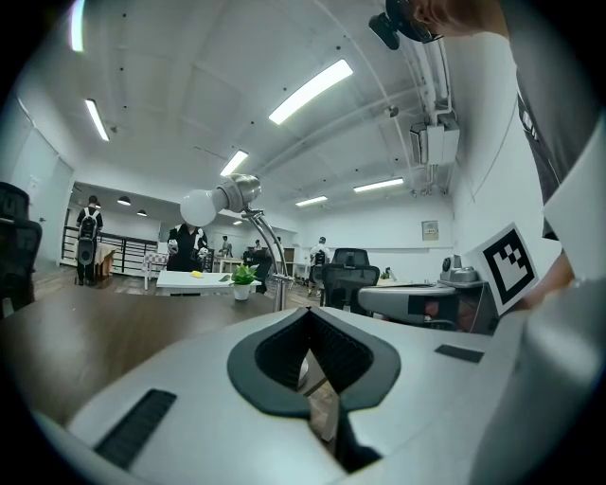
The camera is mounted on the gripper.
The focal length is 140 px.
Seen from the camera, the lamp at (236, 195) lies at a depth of 7 in.
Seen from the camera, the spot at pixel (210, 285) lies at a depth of 39 in.
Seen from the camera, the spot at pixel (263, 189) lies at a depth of 193 in.
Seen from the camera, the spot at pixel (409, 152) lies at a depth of 91 in.
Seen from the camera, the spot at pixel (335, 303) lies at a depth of 47 in.
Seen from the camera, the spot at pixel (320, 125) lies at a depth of 90 in.
